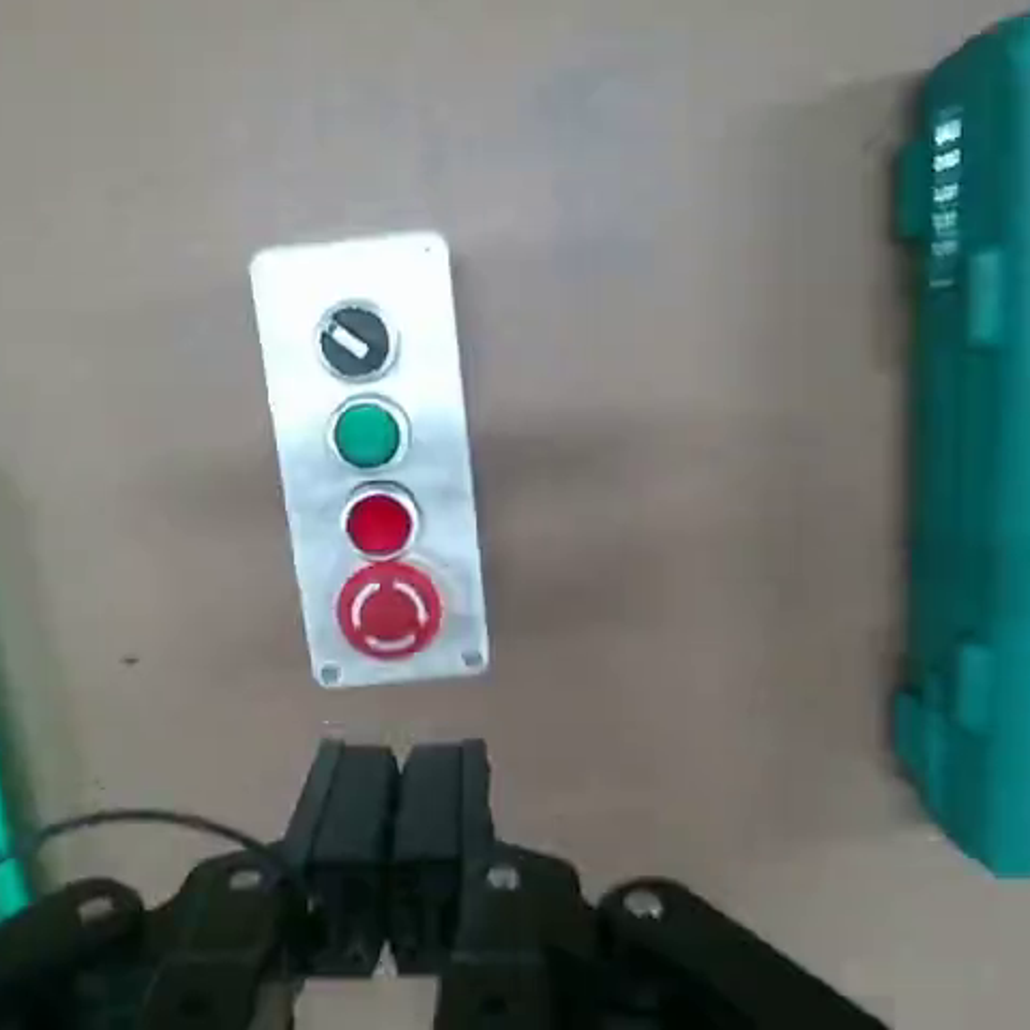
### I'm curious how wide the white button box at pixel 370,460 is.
7.0 centimeters.

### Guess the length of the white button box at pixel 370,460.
16.5 centimeters.

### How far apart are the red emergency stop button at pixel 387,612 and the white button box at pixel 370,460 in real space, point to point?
5.6 centimeters.

